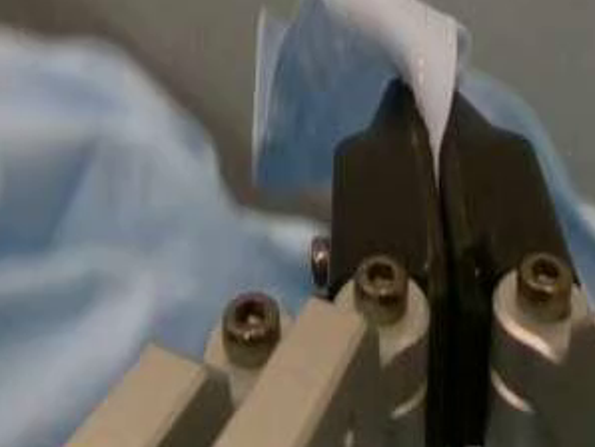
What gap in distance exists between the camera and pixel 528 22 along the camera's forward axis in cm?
36.4

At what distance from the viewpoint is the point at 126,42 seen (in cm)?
51.6

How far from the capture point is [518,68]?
1.233ft

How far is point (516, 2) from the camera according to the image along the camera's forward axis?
14.29 inches
